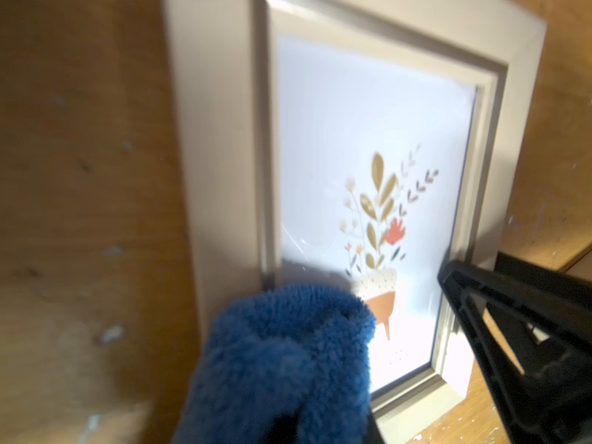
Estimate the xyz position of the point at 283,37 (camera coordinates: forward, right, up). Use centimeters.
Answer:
(7.1, -0.3, 4.9)

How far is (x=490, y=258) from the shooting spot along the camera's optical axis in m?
0.128

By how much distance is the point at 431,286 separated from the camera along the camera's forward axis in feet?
0.419

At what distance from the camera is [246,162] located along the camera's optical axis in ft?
0.238

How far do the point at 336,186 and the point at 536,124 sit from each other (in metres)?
0.154

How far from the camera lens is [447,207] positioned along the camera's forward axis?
0.116 m

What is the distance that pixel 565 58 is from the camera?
138mm

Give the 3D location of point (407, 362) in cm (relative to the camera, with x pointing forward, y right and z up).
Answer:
(12.6, 6.0, -7.0)

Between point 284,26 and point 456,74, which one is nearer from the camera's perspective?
point 284,26

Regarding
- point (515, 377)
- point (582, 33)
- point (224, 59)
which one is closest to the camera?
point (224, 59)

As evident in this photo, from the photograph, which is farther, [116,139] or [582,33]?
[582,33]

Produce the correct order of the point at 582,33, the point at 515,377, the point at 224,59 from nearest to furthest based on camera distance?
the point at 224,59 → the point at 515,377 → the point at 582,33

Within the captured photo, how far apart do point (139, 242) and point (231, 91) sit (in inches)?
1.90

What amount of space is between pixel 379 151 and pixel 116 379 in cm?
11.4

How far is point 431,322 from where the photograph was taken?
0.134 meters

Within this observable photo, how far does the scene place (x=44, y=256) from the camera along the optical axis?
0.070 m

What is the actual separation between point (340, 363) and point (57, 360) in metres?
0.080

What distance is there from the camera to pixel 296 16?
6.9cm

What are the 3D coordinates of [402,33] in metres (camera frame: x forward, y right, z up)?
(0.079, 0.035, 0.058)

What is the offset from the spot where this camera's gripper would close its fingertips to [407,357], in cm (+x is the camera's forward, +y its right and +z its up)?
(3.2, 5.0, -1.6)

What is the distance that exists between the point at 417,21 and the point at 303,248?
0.081 metres

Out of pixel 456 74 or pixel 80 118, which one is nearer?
pixel 80 118

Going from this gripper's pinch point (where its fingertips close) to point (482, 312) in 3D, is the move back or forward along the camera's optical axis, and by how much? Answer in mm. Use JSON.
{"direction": "forward", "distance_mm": 29}

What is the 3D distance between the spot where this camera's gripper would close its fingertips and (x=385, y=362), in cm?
4.9

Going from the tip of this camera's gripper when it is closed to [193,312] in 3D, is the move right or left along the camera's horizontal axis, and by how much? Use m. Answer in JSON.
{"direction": "left", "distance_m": 0.044}

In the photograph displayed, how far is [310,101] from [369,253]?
61 mm

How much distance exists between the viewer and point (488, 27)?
88 millimetres
